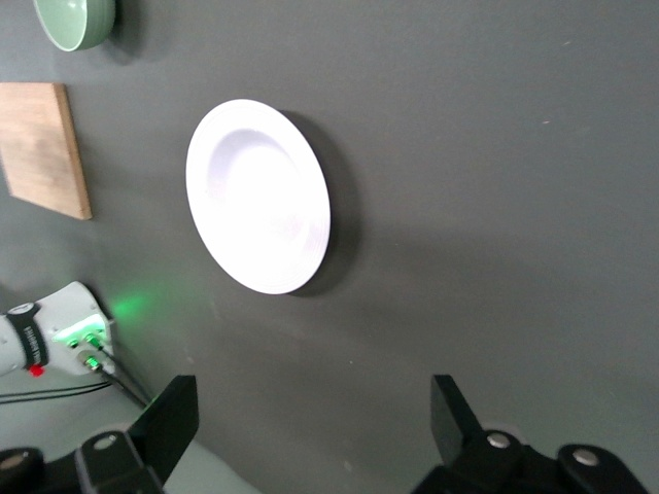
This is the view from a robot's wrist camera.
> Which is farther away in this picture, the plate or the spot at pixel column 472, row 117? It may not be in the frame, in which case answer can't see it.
the plate
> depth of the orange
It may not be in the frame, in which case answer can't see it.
can't see it
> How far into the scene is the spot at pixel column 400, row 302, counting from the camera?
41.3 centimeters
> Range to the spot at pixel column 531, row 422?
37.0 centimeters
